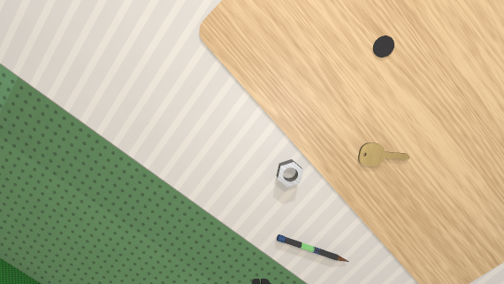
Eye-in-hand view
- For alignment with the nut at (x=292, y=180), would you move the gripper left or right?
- right
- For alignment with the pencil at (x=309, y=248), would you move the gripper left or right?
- right
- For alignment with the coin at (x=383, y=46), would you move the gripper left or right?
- right
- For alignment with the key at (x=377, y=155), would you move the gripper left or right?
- right
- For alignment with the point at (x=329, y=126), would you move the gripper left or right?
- right
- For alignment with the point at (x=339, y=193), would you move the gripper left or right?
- right
